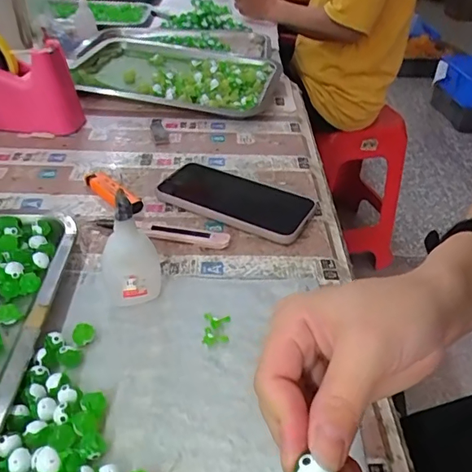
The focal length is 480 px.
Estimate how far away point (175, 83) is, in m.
0.715
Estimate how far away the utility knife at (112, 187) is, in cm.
50.6
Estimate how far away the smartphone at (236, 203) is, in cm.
50.4
